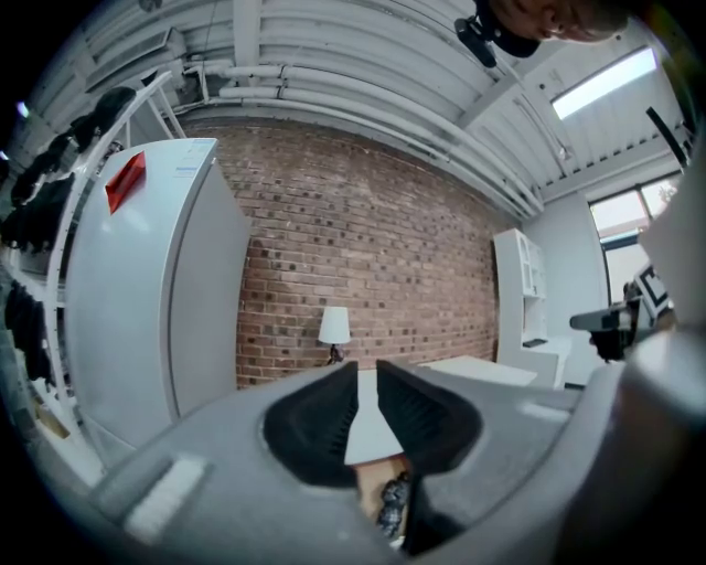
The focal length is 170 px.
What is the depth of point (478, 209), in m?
1.532
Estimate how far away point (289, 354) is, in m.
0.817
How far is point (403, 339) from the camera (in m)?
1.043
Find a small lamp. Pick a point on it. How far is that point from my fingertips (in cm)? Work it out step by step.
Where the fingertips would meet: at (371, 354), depth: about 11.0 cm
Small lamp: at (334, 332), depth: about 76.9 cm
Ahead = object depth - fingertip depth = 76.9 - 11.0 = 65.9 cm
Right of the fingertips: about -13.0 cm
Down from the fingertips: about 21.0 cm
Straight-line distance = sqrt(ahead^2 + right^2 + down^2) = sqrt(65.9^2 + (-13.0)^2 + 21.0^2) = 70.4 cm
